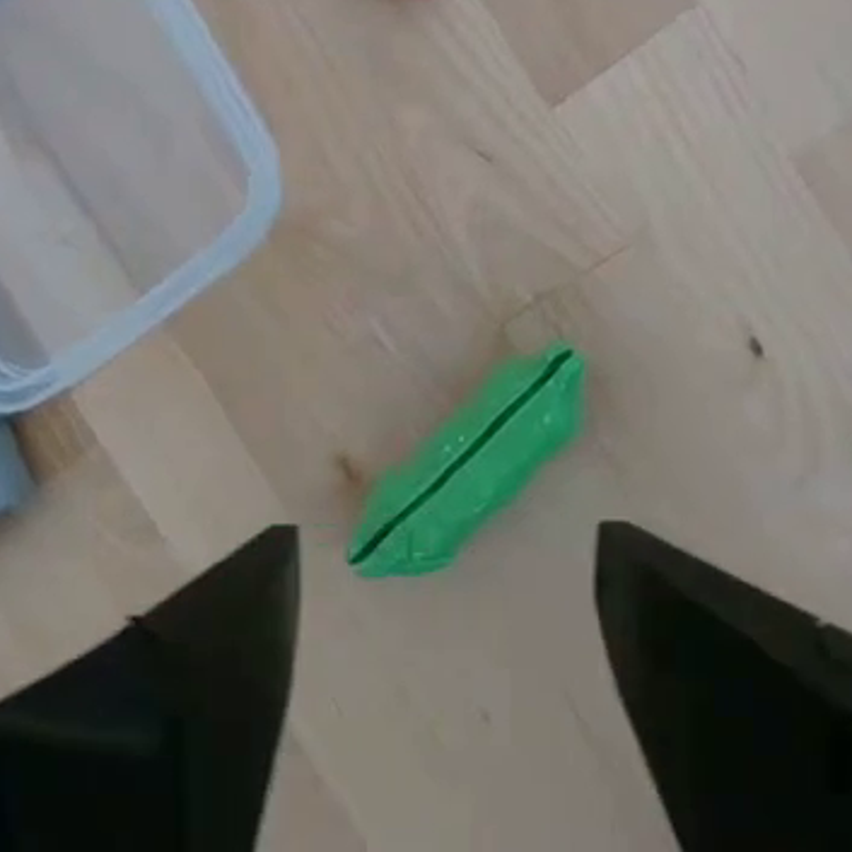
| gripper opening for the green pod | 0.029 meters |
| camera range to the green pod | 0.228 meters |
| real length of the green pod | 0.090 meters |
